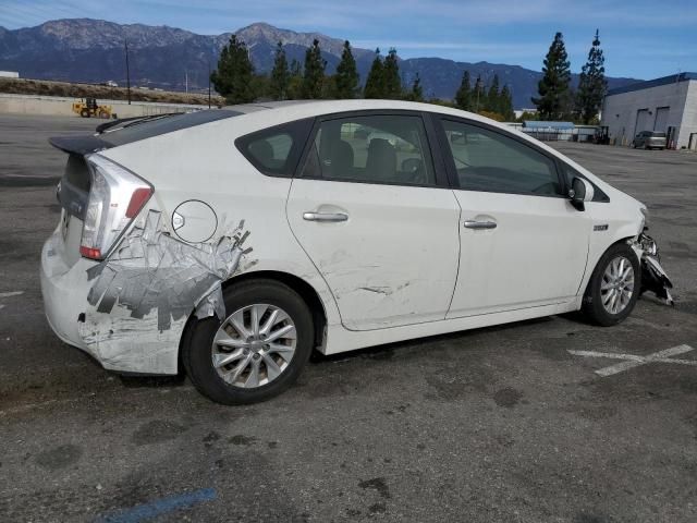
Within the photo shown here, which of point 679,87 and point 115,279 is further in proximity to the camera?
point 679,87

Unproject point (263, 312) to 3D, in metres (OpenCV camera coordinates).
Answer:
(-0.46, 0.27, 3.18)

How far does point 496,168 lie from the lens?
406cm

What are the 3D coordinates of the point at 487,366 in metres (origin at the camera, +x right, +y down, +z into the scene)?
(0.93, 0.70, 3.98)

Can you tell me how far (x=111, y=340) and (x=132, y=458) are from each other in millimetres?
566

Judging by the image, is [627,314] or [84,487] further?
[627,314]

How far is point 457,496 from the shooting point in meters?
2.61

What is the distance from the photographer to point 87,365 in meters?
3.69

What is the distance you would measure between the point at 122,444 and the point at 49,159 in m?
14.4

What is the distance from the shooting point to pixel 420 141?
145 inches

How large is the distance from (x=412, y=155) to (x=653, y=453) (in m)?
2.09

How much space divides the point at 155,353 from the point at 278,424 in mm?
734

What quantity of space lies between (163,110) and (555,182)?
6621 centimetres

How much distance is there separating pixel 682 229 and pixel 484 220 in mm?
7484

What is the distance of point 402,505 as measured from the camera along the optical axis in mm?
2539

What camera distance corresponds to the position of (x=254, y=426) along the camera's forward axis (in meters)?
3.10

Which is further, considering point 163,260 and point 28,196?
point 28,196

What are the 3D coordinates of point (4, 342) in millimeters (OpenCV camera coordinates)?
(-2296, 542, 3984)

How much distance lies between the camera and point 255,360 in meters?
3.23

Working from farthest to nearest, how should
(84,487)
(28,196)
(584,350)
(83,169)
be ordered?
(28,196) > (584,350) > (83,169) > (84,487)

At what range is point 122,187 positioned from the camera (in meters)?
2.83

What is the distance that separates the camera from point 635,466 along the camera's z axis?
9.50ft

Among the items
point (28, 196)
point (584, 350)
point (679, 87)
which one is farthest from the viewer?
point (679, 87)
